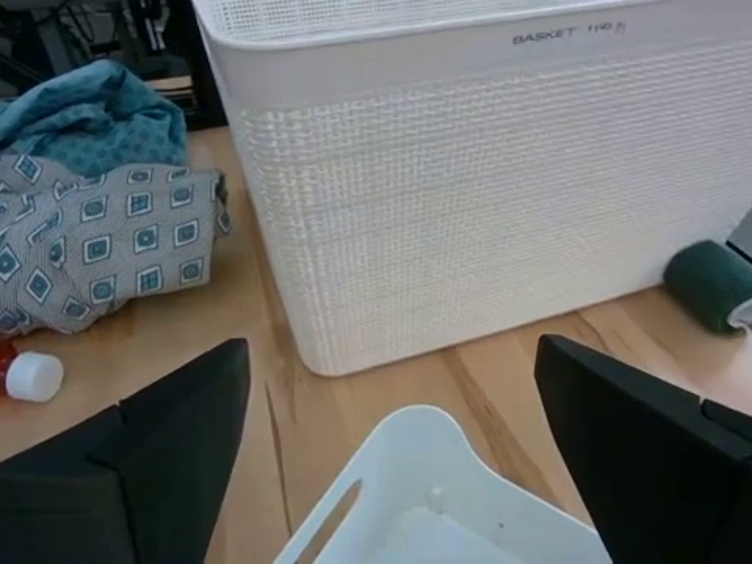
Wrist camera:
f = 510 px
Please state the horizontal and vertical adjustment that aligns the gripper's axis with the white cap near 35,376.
Left: 21.2 centimeters / down: 11.0 centimeters
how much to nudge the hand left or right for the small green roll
Right: 23.3 centimeters
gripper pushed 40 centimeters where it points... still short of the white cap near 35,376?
Nope
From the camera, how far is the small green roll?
About 33.7 centimeters
